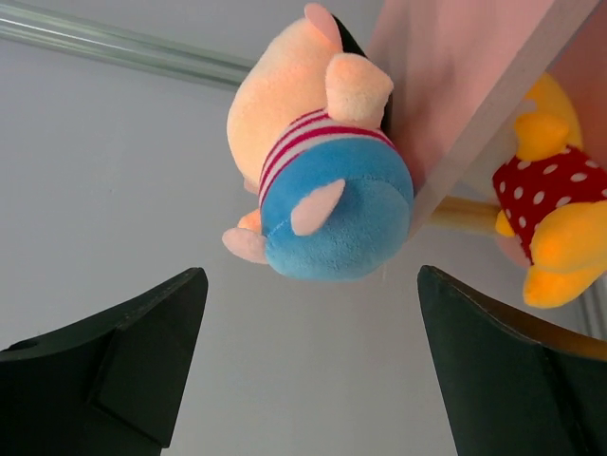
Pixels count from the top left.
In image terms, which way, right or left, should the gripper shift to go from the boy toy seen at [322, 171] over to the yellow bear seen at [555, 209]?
Right.
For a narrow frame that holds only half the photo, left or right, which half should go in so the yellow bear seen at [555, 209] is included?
Right.
